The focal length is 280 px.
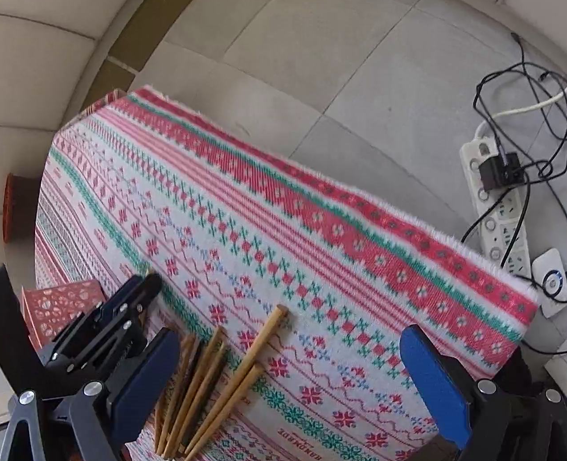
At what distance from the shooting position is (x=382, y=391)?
0.452 ft

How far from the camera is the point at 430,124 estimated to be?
354mm

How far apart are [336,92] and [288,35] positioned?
180 mm

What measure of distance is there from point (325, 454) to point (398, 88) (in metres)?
0.478

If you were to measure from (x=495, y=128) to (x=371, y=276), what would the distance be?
14.14 inches

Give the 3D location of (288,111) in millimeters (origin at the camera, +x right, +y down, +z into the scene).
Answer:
(7, -211, 455)

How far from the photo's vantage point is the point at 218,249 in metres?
0.187

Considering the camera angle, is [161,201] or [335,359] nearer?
[335,359]

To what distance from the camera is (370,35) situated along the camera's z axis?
384 mm

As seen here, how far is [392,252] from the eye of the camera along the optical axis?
148 mm

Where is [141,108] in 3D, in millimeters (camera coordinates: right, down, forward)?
(-155, -137, 252)

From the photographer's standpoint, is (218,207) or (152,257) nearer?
(218,207)

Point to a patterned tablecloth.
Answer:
(338, 244)

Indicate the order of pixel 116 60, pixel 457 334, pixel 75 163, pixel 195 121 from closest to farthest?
pixel 457 334
pixel 195 121
pixel 75 163
pixel 116 60

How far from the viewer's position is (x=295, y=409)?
6.44 inches

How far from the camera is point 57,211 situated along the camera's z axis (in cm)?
33.8

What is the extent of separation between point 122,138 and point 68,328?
7.72 inches

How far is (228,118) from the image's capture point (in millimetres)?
510
